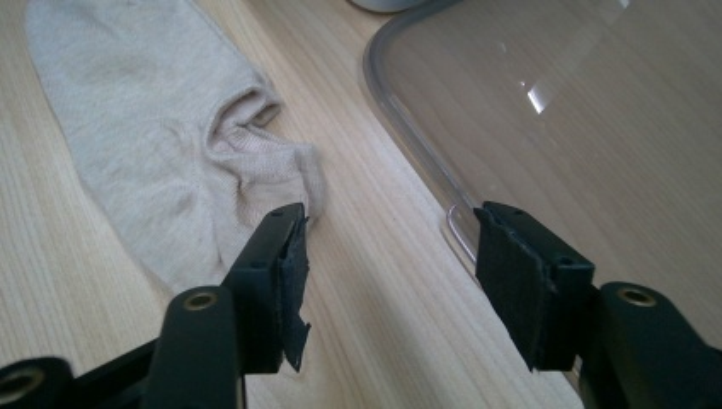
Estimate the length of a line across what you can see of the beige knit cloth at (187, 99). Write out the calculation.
True size ≈ 9.1 cm
Edge pixels: (79, 172), (247, 59)
Apparent size = √((247 − 79)² + (172 − 59)²) = 202 px
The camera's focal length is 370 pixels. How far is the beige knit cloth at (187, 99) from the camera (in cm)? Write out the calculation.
Depth = focal length × true size / apparent size = 370 × 9.1 / 202 = 16.7 cm
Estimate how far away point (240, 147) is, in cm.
16.8
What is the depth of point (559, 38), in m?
0.198
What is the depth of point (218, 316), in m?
0.061
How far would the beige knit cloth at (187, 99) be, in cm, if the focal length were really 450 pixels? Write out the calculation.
Depth = focal length × true size / apparent size = 450 × 9.1 / 202 = 20.3 cm
